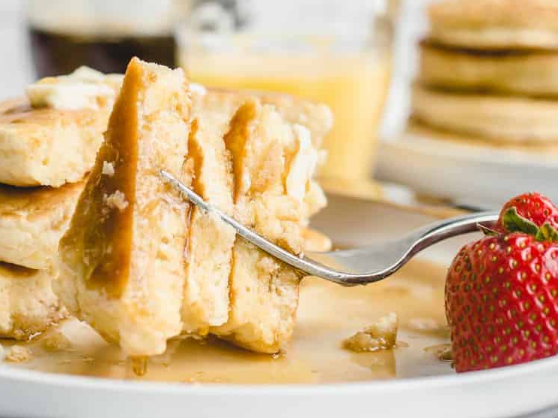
Looking at this picture, how long is the pancake at (x=132, y=217)? Reply in plain English.
That's around 78 millimetres.
What is the length of the melting butter pat at (x=70, y=90) at its widest or tallest, whichever is longer? Reply in plain English.
It comes to about 27 millimetres.
What would the crumb on plate at (x=374, y=335) measure tip to tip? Reply in plain English.
I'd say 17 millimetres.
What's the camera's distance to the crumb on plate at (x=374, y=335)? Reply in plain English.
Close to 576 millimetres.
Does the pancake at (x=132, y=217) or the melting butter pat at (x=70, y=90) sit farther from the camera? Reply in plain English.
The melting butter pat, by depth.
